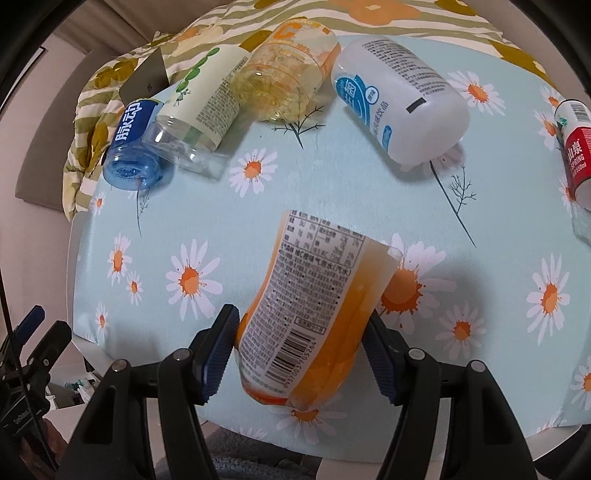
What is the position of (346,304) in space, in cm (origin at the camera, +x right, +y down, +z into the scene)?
(1.8, 1.9, 7.9)

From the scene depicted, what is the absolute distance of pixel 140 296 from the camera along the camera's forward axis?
0.190 m

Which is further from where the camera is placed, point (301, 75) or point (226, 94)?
point (226, 94)

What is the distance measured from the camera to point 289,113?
0.148 m

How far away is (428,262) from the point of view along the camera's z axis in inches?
4.74

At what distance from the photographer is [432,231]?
0.121 meters

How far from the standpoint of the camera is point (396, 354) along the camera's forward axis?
7.1 centimetres

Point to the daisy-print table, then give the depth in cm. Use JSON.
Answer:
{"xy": [259, 207], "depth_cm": 15.8}

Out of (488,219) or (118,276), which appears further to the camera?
(118,276)

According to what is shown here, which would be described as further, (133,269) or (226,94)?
(133,269)

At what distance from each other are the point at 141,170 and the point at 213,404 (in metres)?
0.220

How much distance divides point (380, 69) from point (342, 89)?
1.39 inches

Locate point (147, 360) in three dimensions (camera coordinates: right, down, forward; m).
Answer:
(-0.153, 0.112, 0.177)

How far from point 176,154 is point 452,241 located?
8.48 inches

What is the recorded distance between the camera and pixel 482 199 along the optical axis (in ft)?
0.366

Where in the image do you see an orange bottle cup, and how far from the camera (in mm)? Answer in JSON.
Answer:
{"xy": [314, 314], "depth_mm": 80}

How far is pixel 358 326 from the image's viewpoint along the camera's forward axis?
84 millimetres

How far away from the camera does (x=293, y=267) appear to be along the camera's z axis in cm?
8.1

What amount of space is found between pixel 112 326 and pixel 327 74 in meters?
0.351
